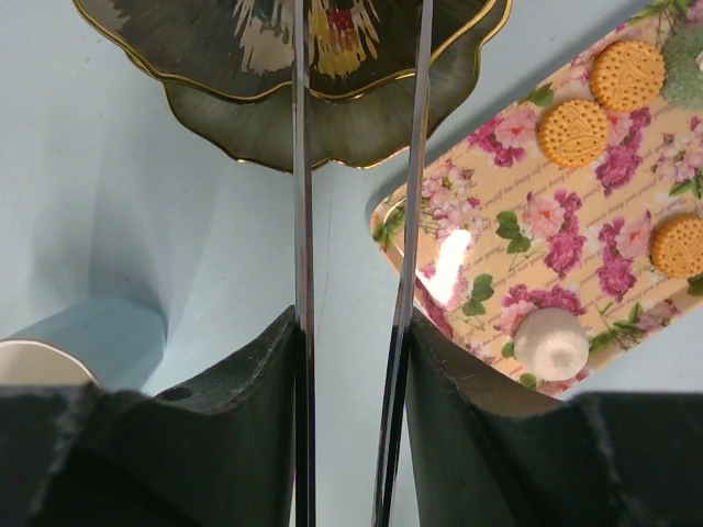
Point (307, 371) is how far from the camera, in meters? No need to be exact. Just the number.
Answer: 0.13
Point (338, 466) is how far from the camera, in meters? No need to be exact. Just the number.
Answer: 0.38
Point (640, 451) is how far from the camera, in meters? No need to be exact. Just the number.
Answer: 0.03
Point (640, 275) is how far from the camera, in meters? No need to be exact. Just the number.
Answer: 0.34
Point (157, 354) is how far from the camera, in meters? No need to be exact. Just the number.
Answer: 0.32
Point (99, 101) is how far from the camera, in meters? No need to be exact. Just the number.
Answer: 0.30
